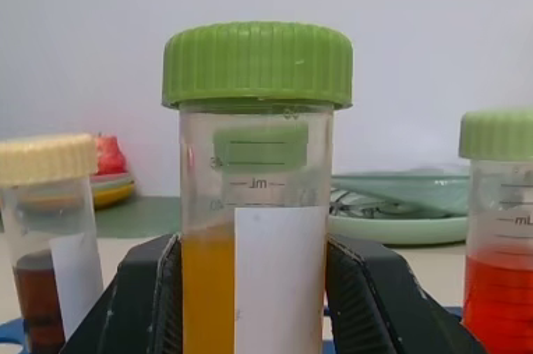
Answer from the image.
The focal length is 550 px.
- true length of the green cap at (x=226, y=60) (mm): 32
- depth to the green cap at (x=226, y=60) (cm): 8.6
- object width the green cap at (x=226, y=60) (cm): 1.1
